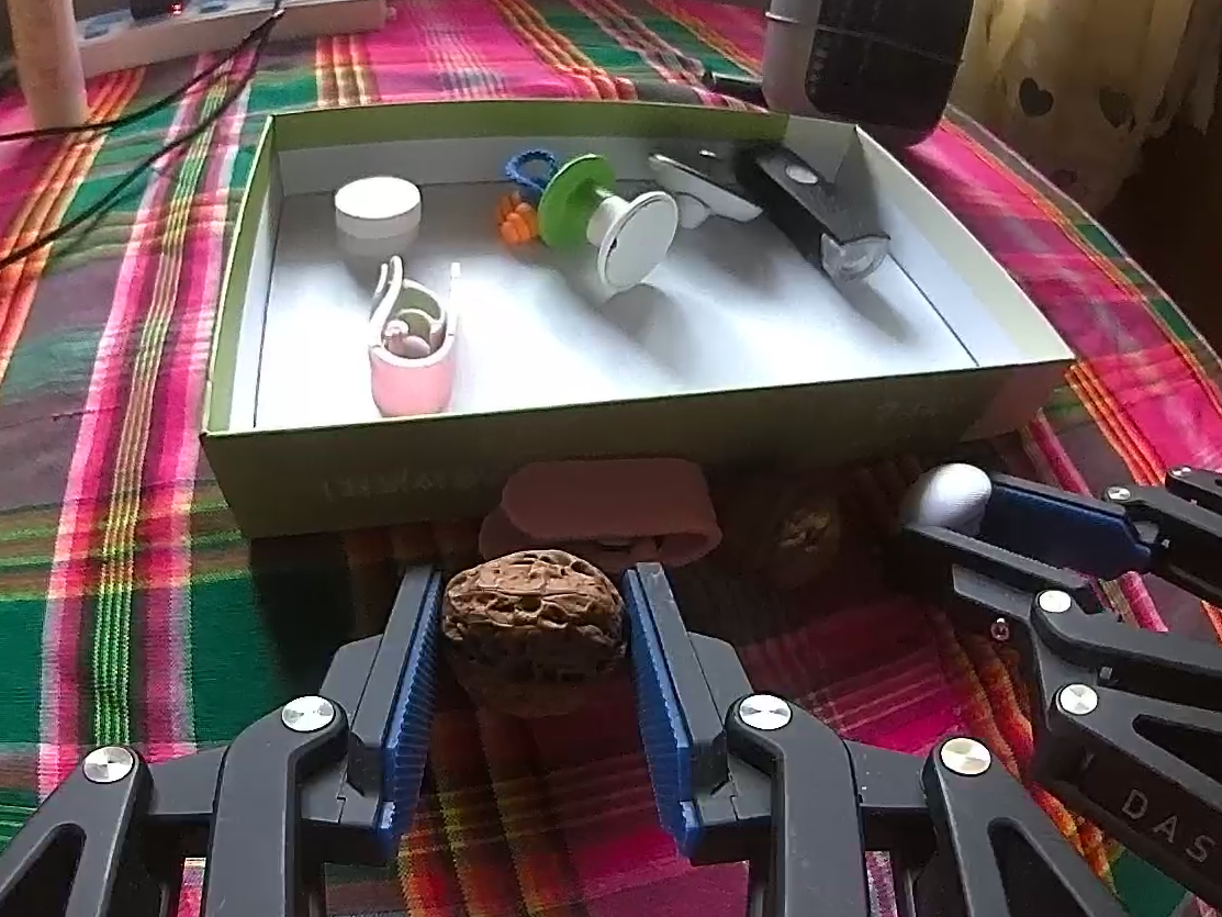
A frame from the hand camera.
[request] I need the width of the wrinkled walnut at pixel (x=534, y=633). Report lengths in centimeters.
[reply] 2.8
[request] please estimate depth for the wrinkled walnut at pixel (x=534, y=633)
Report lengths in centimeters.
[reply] 9.8
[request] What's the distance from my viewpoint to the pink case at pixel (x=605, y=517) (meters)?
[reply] 0.129
